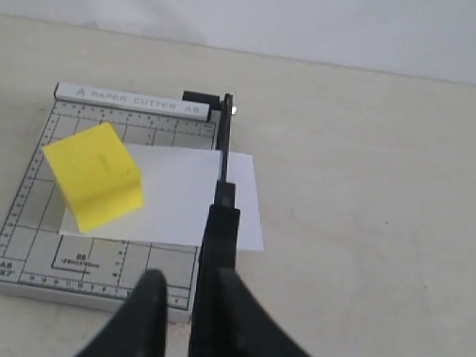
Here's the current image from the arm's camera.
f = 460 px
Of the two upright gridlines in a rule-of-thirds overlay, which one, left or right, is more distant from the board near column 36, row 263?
right

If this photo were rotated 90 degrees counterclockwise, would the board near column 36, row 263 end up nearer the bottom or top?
bottom

